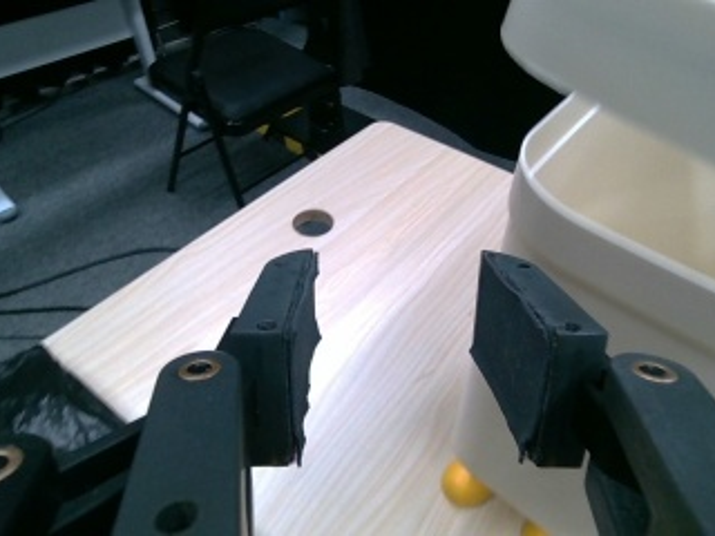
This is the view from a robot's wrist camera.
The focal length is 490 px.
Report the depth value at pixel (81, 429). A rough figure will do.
around 15 inches
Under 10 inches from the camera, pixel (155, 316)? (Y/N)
N
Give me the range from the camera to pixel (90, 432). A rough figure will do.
around 15 inches
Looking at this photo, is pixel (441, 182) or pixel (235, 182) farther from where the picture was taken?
pixel (235, 182)
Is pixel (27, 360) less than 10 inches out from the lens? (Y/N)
N
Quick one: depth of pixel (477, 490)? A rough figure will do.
around 14 inches
